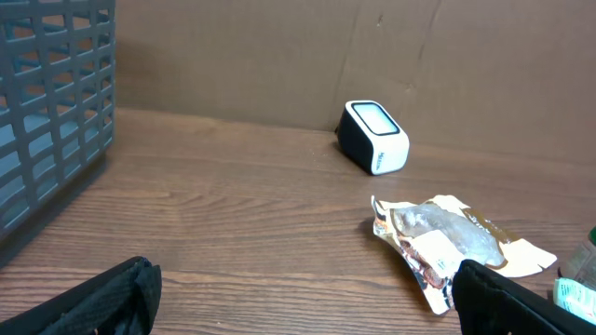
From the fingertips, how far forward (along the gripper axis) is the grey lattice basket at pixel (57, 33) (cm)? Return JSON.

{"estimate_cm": 20.5}

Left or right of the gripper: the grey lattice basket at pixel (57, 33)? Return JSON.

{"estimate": "left"}

